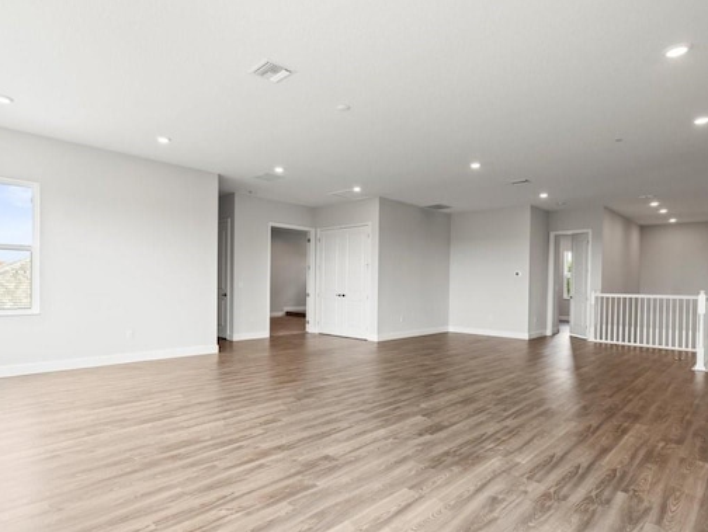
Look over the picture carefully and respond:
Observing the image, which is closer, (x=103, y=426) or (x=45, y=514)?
(x=45, y=514)

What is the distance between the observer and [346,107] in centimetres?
434

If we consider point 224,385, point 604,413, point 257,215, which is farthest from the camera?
point 257,215

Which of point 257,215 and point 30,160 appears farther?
point 257,215

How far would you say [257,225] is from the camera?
8730 millimetres

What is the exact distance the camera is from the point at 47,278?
5.16 meters

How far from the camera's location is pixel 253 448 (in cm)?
296

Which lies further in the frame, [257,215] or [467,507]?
[257,215]

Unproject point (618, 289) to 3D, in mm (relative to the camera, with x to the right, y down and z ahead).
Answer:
(6694, 640, 11191)

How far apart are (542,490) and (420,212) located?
788 cm

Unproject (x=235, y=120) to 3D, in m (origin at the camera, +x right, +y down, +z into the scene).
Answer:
(-1.29, -1.57, 4.66)

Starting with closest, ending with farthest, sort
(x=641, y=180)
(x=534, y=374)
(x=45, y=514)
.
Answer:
(x=45, y=514) < (x=534, y=374) < (x=641, y=180)

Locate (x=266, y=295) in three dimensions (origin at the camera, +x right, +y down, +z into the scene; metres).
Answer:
(-1.83, 0.63, 8.75)

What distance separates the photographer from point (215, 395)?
435cm

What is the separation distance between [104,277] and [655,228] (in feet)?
48.5

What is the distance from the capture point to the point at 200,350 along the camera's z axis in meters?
6.71

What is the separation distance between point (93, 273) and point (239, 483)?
4.40 m

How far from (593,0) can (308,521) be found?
340 centimetres

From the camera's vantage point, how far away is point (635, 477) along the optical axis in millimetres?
2683

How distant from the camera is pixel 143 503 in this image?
2.19 meters

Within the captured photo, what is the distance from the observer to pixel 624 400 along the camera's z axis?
4.52 m

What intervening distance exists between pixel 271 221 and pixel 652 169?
21.8 ft

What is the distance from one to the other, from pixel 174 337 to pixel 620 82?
6249 millimetres
